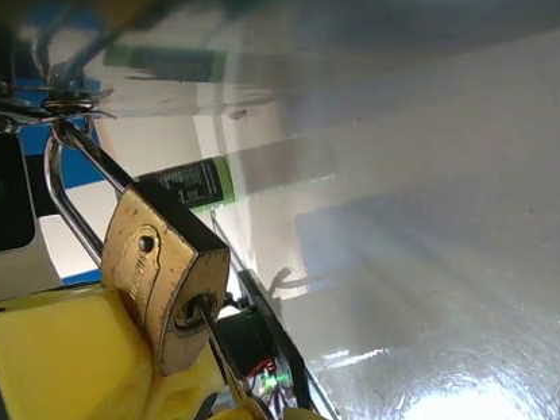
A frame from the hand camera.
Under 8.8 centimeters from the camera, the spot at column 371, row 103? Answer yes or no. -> No.
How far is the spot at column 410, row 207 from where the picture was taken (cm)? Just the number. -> 16.3
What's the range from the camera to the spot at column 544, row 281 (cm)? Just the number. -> 11.1
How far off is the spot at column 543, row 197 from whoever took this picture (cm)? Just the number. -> 10.6
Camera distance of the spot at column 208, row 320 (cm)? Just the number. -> 10.9
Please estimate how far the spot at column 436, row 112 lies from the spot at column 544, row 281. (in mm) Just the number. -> 49
